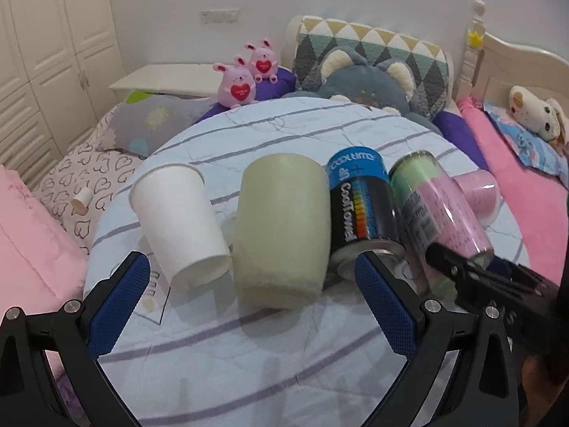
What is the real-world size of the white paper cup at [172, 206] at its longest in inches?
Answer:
4.0 inches
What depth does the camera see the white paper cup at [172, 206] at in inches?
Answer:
7.0 inches
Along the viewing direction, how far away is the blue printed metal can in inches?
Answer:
6.6 inches
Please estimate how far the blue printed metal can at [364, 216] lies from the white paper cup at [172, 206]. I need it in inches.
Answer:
5.6 inches
